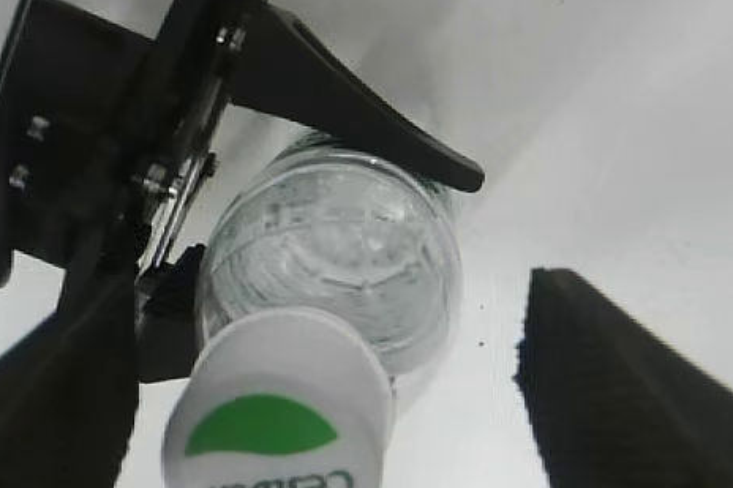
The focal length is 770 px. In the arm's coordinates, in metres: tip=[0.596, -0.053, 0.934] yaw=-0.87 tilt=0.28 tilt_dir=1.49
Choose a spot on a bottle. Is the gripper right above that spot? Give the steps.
Bottle: pixel (334, 237)
Where the gripper would land: (332, 331)
Error right in the image ≈ -0.010 m
Error up in the image ≈ -0.002 m
Image right, in the arm's axes = (cos(yaw), sin(yaw)) = (cos(-0.87), sin(-0.87)) = (0.645, -0.764)
Image up, in the arm's axes = (-sin(yaw), cos(yaw)) = (0.764, 0.645)
Move = error right * image right + error up * image up = -0.010 * (0.645, -0.764) + (-0.002) * (0.764, 0.645) = (-0.008, 0.006) m
Goal = tip + move = (0.596, -0.053) + (-0.008, 0.006) = (0.588, -0.047) m
Distance to move = sqrt((-0.008)^2 + 0.006^2) = 0.010 m
Lined up (within 0.02 m)? 0.010 < 0.02, so yes
